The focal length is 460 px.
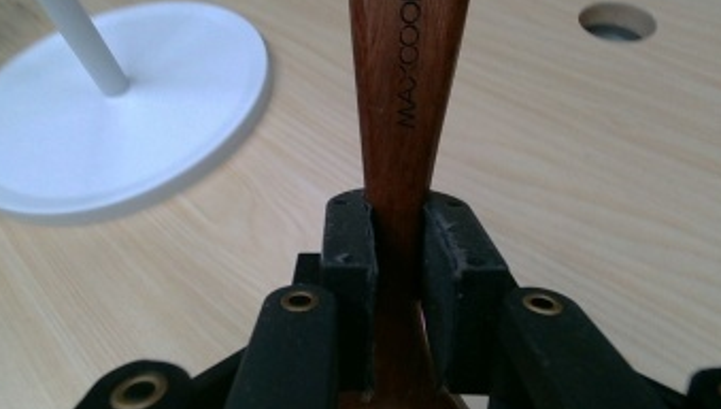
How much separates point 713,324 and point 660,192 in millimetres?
69

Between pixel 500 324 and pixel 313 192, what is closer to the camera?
pixel 500 324

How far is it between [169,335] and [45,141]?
0.164 metres

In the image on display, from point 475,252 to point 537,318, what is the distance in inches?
0.56

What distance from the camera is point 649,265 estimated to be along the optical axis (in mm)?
215

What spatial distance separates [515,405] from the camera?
2.67 inches

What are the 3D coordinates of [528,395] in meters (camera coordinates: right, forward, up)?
(0.023, 0.064, -0.026)

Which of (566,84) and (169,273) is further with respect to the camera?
(566,84)

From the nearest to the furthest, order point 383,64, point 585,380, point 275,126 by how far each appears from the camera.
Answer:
1. point 585,380
2. point 383,64
3. point 275,126

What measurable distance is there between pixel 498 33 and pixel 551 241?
6.72 inches

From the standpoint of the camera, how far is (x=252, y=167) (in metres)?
0.269

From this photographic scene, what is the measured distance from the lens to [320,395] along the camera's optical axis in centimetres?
5.2

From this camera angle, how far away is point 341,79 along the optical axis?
309mm

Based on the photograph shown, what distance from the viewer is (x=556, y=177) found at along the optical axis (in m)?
0.248

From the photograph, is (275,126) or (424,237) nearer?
(424,237)

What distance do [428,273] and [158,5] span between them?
1.221 feet

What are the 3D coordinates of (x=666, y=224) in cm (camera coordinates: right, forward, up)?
(14.8, 22.6, -1.0)

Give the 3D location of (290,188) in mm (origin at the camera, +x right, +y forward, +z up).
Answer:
(-39, 258, 9)

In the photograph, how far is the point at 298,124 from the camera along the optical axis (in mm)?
287

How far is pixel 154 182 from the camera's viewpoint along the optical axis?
0.836ft

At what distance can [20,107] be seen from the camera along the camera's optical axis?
0.303 m

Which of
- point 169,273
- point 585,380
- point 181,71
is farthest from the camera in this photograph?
point 181,71

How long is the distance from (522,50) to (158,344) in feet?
0.923
